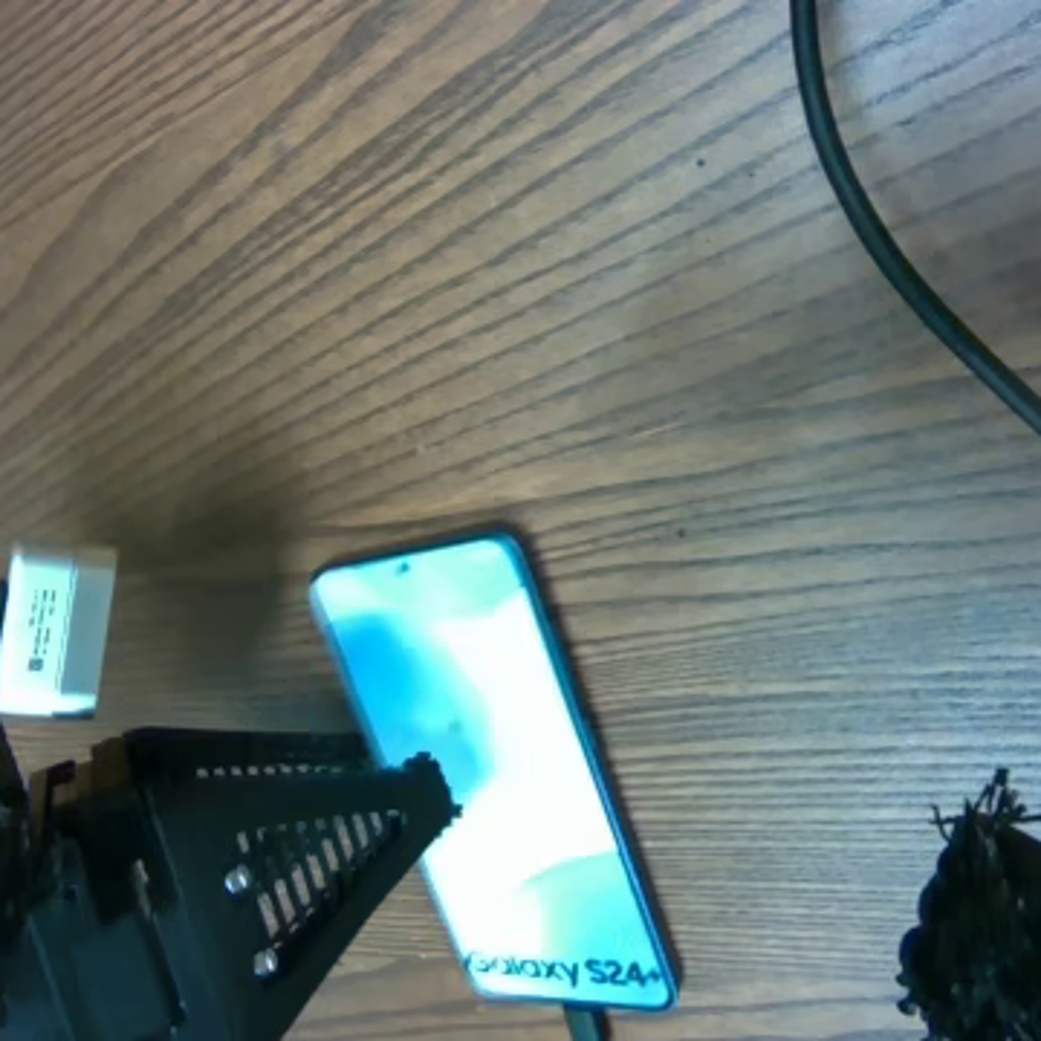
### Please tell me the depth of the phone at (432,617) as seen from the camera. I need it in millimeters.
Approx. 271 mm

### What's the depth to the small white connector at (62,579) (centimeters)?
Approx. 22.2 cm

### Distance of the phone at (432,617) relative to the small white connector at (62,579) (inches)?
Approx. 3.9 in

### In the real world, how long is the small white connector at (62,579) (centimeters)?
Approx. 3.8 cm

